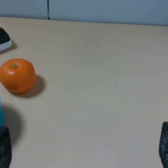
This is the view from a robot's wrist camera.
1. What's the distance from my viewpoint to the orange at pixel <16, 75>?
430 millimeters.
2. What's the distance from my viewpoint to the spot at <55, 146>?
396 millimeters.
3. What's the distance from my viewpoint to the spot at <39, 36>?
610 millimeters.
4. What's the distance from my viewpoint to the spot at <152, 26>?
701 millimeters.
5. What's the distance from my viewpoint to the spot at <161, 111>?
468 millimeters.
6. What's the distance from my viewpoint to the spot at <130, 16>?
703 millimeters.
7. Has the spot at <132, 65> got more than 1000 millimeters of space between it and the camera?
No.
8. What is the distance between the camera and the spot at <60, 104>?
458 millimeters or so.
